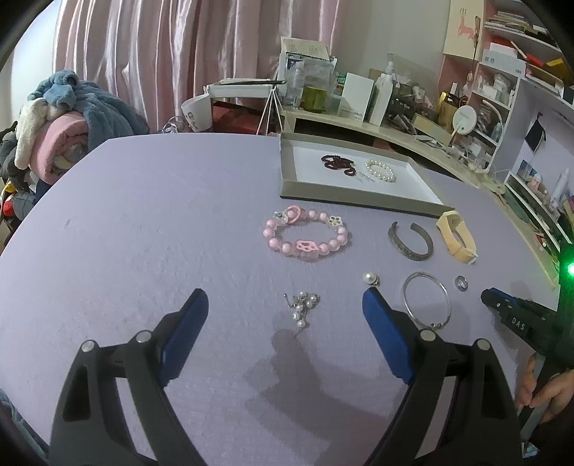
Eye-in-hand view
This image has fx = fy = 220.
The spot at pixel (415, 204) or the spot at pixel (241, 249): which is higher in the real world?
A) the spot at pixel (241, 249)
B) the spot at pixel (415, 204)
B)
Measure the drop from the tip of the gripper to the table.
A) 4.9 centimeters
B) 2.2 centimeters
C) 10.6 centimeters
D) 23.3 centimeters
A)
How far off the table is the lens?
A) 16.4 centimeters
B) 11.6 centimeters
A)
